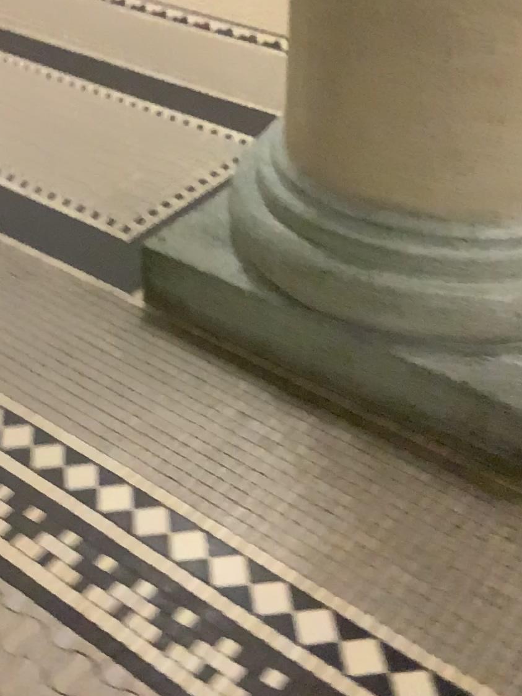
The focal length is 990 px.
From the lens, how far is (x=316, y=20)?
4.29ft

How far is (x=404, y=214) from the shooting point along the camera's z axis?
136 cm

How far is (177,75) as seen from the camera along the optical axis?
239cm

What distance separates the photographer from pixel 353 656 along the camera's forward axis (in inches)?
44.6

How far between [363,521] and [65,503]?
0.38m

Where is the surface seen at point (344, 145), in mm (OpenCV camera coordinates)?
(116, -282, 1360)

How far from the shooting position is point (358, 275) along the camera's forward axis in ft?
4.53

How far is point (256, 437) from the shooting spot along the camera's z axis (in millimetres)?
1400

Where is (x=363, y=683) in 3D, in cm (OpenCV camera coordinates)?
(11, 36, 111)

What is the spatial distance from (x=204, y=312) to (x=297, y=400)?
22 cm

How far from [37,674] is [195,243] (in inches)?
28.7

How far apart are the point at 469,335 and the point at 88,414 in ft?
1.79

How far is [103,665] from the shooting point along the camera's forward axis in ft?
3.64

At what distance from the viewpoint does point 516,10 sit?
116 centimetres

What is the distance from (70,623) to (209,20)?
198cm

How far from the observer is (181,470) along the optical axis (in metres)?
1.34

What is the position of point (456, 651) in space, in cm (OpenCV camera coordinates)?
(21, 33, 114)
